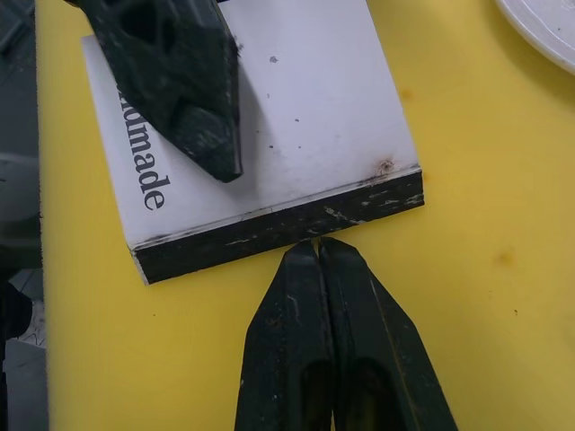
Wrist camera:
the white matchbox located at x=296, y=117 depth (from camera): 98 mm
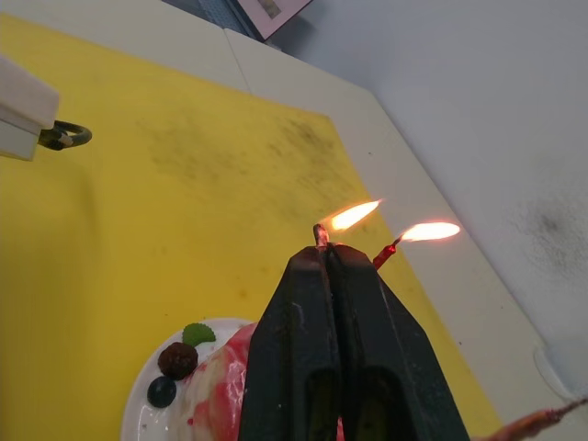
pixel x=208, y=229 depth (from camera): 284 mm
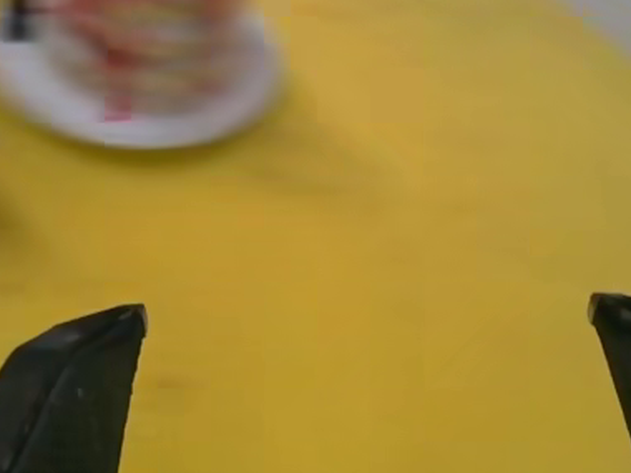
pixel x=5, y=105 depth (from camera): 254 mm
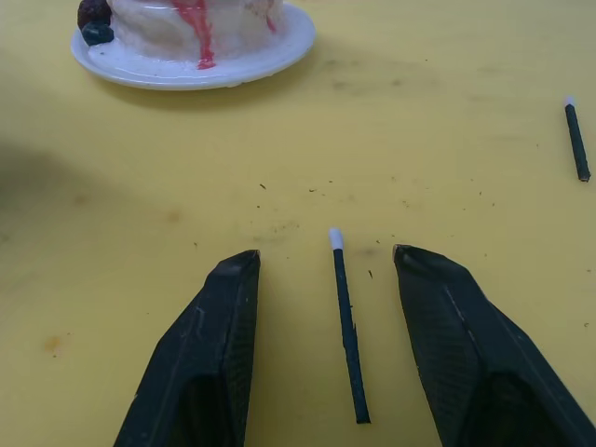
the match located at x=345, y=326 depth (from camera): 98 mm
